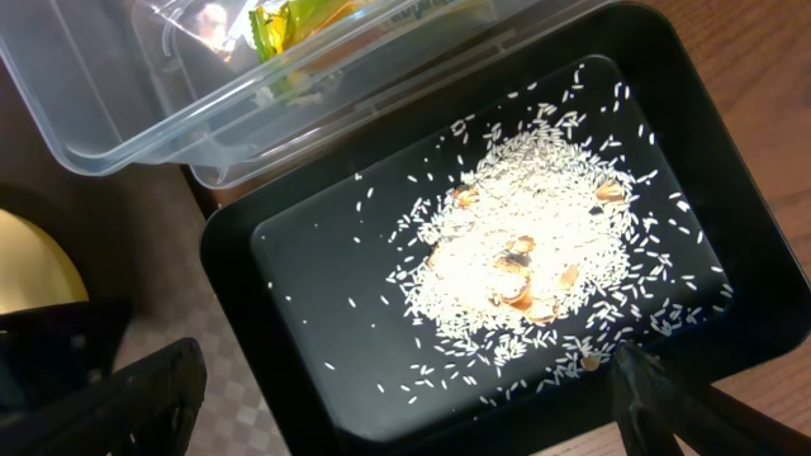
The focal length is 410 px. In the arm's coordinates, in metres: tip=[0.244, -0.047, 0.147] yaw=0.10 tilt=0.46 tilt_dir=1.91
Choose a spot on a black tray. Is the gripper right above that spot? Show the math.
Black tray: at (266, 245)
Where the gripper would land: (433, 289)
Error right in the image ≈ -0.106 m
Error up in the image ≈ 0.026 m
Image right, in the arm's axes = (cos(yaw), sin(yaw)) = (cos(0.10), sin(0.10)) = (0.995, 0.100)
Image up, in the arm's axes = (-sin(yaw), cos(yaw)) = (-0.100, 0.995)
Move = error right × image right + error up × image up = -0.106 × (0.995, 0.100) + 0.026 × (-0.100, 0.995) = (-0.108, 0.015) m
Goal = tip + move = (0.244, -0.047) + (-0.108, 0.015) = (0.136, -0.032) m
Length of the move = √((-0.108)² + 0.015²) = 0.109 m
Lined up (within 0.02 m)? 0.109 ≥ 0.02, so no
